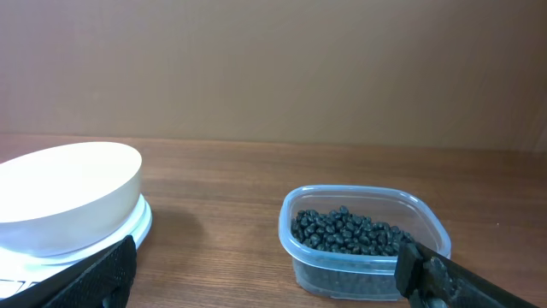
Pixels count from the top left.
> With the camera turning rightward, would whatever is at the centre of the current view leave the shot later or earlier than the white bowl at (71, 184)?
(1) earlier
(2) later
(2)
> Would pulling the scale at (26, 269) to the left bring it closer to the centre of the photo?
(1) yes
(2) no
(2)
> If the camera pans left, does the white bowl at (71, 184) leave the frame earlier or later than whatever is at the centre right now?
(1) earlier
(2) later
(2)
